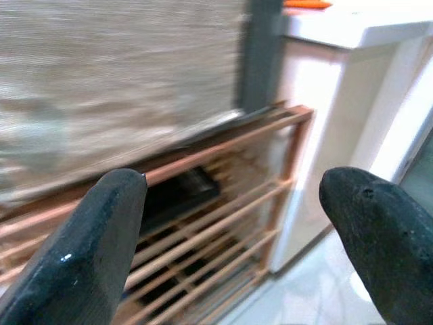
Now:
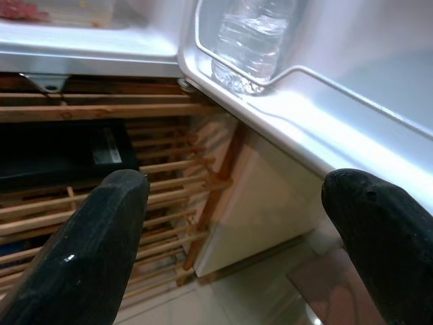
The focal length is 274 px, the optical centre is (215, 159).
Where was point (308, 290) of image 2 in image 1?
hidden
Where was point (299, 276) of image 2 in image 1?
hidden
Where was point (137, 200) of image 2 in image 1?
on the gripper
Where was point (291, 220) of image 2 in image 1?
hidden
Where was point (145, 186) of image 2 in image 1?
on the gripper
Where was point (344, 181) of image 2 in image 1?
on the gripper
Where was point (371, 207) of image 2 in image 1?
on the gripper
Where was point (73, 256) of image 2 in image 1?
on the gripper
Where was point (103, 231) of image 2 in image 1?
on the gripper
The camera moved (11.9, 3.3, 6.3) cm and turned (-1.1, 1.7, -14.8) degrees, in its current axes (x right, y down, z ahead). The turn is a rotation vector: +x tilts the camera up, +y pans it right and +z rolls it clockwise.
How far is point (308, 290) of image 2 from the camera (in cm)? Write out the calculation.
Match in image 1: hidden, so can't triangulate
Depth ≈ 94.5 cm
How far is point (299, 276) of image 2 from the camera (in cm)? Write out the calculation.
Match in image 1: hidden, so can't triangulate
Depth ≈ 97.4 cm
